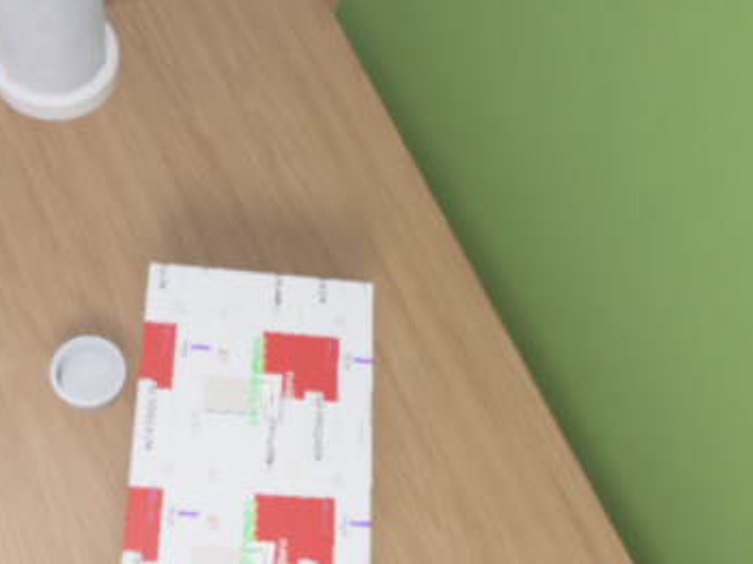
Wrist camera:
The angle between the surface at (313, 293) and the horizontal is 0°.
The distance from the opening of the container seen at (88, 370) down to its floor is 20 mm.
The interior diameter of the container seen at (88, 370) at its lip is 39 mm.
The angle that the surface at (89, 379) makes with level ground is 0°.
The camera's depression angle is 64°.
